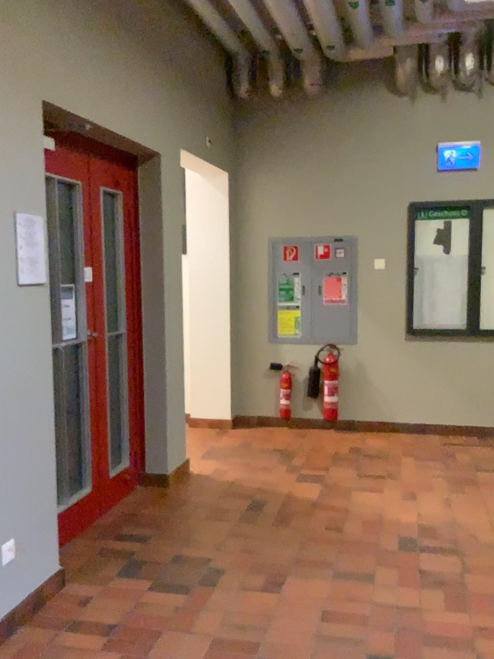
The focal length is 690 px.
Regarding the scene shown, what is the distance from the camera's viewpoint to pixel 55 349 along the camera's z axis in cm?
368

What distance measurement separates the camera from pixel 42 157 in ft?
10.5

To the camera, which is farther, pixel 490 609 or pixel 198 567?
pixel 198 567

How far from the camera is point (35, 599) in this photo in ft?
9.74

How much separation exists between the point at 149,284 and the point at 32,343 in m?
1.60

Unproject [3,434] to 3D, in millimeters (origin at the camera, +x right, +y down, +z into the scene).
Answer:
(-968, 416, 2740)

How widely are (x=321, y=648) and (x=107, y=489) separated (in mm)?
1935

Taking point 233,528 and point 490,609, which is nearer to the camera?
point 490,609

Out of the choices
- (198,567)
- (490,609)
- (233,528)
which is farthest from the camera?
(233,528)

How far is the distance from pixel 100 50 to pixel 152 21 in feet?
2.93

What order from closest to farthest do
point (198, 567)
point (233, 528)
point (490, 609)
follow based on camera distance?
point (490, 609) → point (198, 567) → point (233, 528)

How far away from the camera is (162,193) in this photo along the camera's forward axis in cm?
448

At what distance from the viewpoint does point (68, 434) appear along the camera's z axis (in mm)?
3834

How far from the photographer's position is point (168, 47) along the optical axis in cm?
459

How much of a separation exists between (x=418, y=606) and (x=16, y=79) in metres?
2.75

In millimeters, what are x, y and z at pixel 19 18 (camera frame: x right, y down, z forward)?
(-924, -1263, 2816)

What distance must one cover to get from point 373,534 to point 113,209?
8.04 ft

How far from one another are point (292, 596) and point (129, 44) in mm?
3060

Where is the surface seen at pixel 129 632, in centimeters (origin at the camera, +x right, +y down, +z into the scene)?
(-47, 121, 275)

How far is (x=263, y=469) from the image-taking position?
16.2ft

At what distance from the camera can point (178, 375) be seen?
4714 mm

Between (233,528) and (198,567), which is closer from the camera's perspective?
(198,567)

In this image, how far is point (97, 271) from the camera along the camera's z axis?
162 inches
